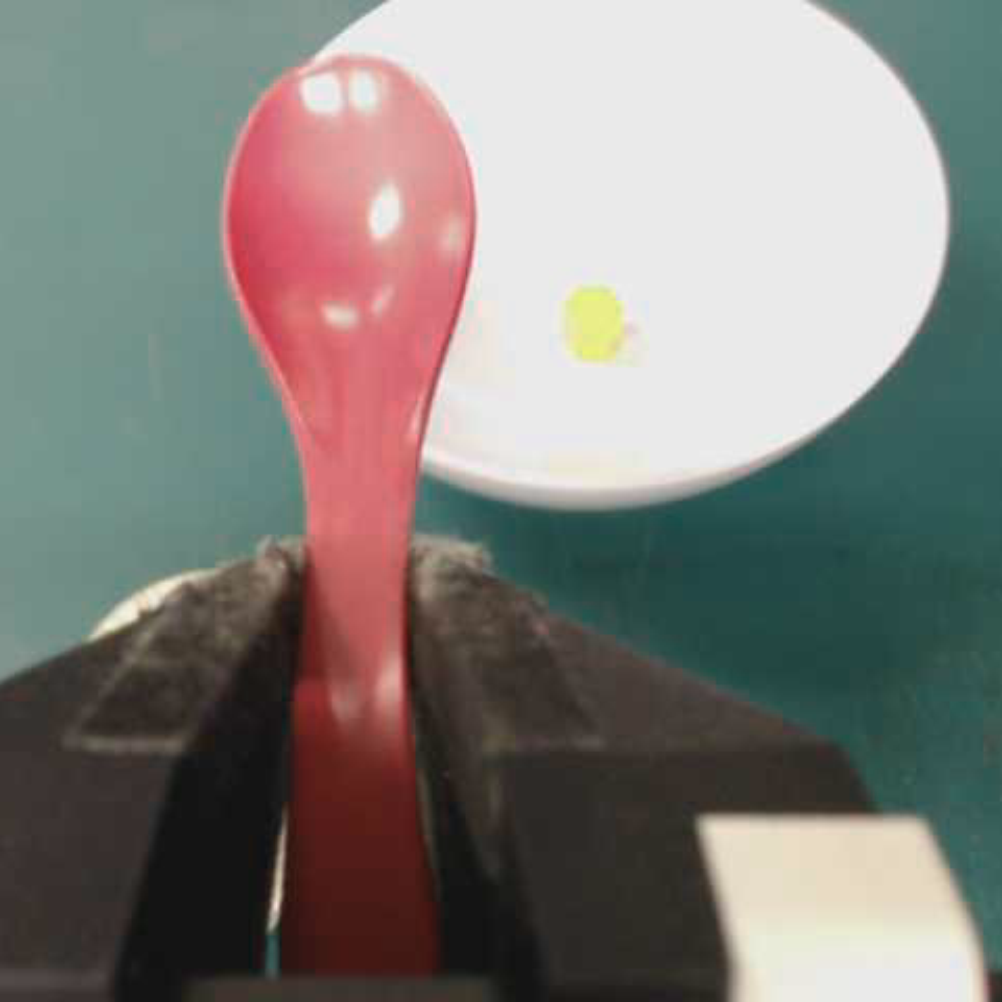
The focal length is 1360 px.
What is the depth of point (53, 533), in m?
0.350
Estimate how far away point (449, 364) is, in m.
0.343
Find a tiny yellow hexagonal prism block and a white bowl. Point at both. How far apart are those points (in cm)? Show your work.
Tiny yellow hexagonal prism block: at (591, 322), depth ≈ 33.6 cm
White bowl: at (758, 126), depth ≈ 33.7 cm
Gap in the image plane ≈ 6.4 cm
Depth gap = 33.7 - 33.6 = 0.1 cm
Straight-line distance = √(gap in the image plane² + depth gap²) = √(6.4² + 0.1²) = 6.4 cm
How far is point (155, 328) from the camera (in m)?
0.378
